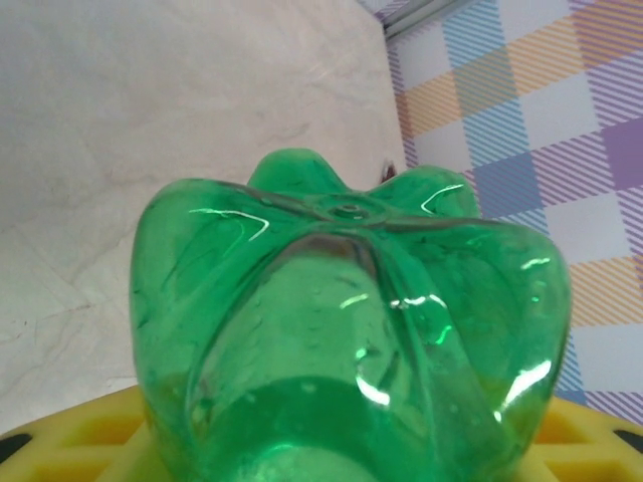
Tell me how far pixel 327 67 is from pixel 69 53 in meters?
0.313

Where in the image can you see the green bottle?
(352, 331)

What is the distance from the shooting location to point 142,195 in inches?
10.68

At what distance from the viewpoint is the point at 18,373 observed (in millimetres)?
200

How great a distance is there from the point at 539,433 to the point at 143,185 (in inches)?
10.66

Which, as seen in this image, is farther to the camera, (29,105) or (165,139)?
(165,139)

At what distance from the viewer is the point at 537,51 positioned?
0.583 metres

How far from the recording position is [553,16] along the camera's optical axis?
57.0 centimetres

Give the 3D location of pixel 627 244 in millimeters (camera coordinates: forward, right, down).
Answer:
(515, 411, 3)

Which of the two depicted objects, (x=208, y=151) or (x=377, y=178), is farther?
(x=377, y=178)

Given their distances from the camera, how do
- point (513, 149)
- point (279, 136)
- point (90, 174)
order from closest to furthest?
point (90, 174) < point (279, 136) < point (513, 149)

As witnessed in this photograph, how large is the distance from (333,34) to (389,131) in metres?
0.159

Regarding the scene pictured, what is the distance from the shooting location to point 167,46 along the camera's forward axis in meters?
0.312

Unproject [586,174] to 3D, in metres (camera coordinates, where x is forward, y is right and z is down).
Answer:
(0.544, 0.376, -0.095)

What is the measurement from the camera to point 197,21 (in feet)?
1.118

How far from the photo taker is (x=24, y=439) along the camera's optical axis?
6.2 centimetres

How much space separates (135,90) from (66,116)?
56 mm

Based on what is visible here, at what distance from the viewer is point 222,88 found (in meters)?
0.349
